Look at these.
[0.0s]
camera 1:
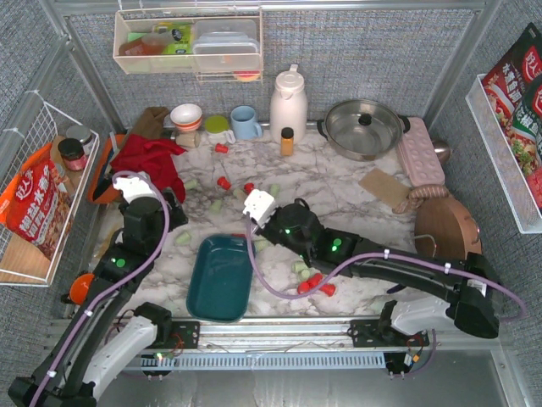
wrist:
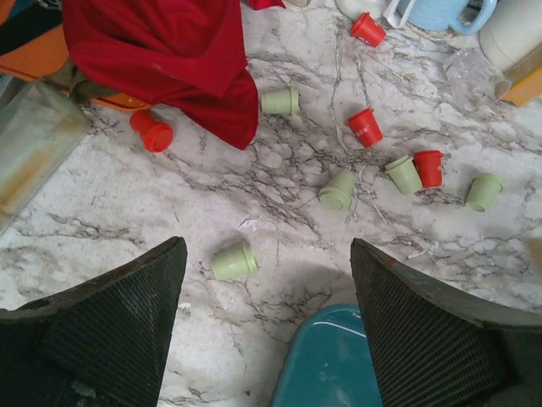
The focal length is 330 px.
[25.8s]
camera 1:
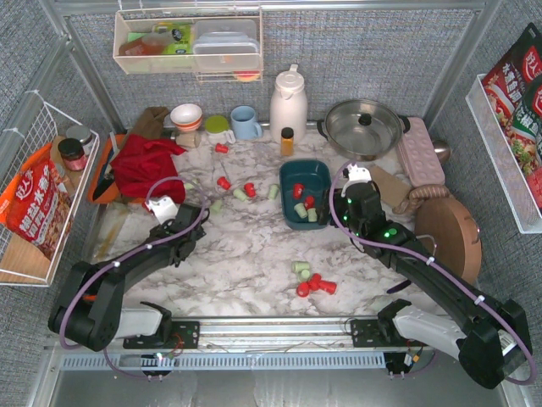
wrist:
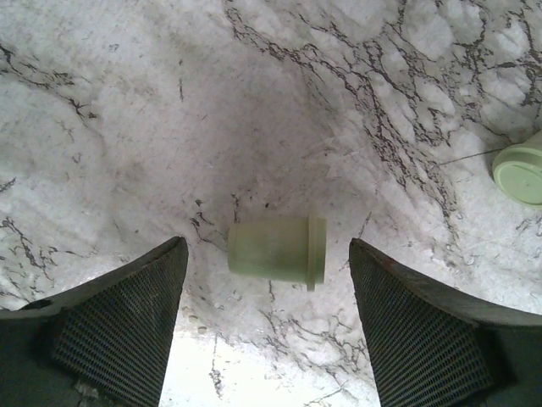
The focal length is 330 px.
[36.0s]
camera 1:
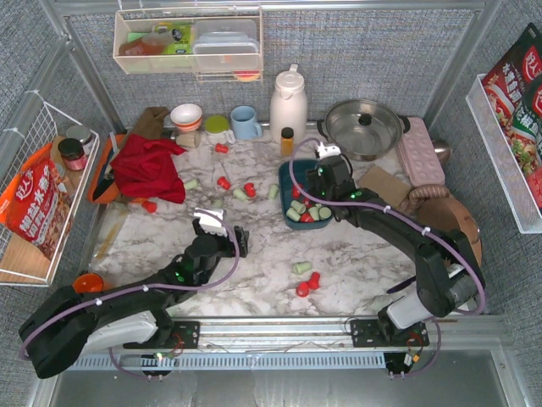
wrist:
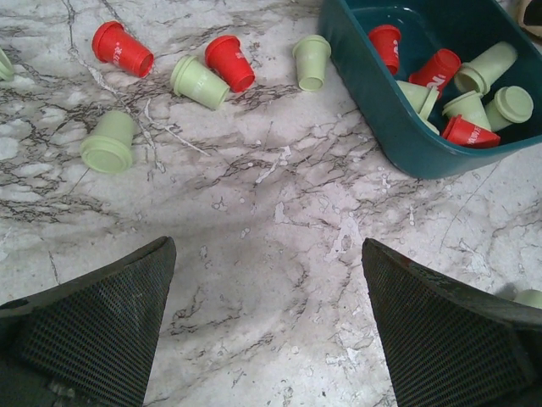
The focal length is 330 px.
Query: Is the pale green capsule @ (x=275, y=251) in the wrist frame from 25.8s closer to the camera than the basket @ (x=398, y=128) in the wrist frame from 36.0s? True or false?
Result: true
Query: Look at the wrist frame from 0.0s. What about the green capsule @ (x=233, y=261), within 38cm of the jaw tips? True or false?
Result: true
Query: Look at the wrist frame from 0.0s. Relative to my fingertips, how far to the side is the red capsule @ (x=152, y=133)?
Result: 11.7cm left
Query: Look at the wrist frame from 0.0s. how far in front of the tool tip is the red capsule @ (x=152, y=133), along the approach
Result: approximately 19.7cm
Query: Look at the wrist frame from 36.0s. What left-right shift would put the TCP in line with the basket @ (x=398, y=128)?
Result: 10.8cm right
